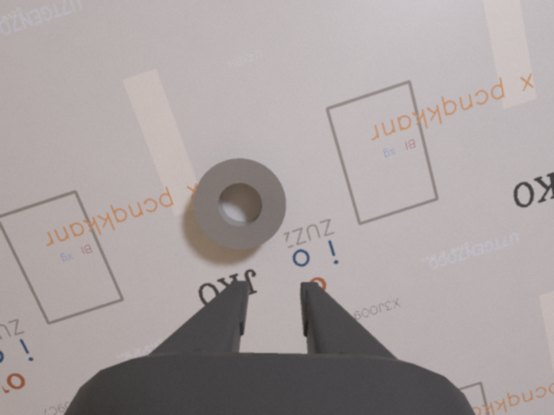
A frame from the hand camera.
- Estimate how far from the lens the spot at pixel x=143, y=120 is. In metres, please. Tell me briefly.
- Measured from the camera, the spot at pixel x=143, y=120 is 0.227 metres away.
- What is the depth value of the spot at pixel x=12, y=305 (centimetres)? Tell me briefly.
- The distance from the camera to the spot at pixel x=12, y=305 is 24.7 centimetres.
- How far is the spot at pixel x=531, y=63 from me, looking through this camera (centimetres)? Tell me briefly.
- The spot at pixel x=531, y=63 sits 22.9 centimetres from the camera.
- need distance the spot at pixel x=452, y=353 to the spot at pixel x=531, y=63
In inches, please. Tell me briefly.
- Straight-line distance, the spot at pixel x=452, y=353 to the spot at pixel x=531, y=63: 9.5 inches.
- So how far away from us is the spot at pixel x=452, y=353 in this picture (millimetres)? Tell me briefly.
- In camera coordinates, the spot at pixel x=452, y=353 has a depth of 265 millimetres.
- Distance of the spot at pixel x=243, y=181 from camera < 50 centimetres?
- yes
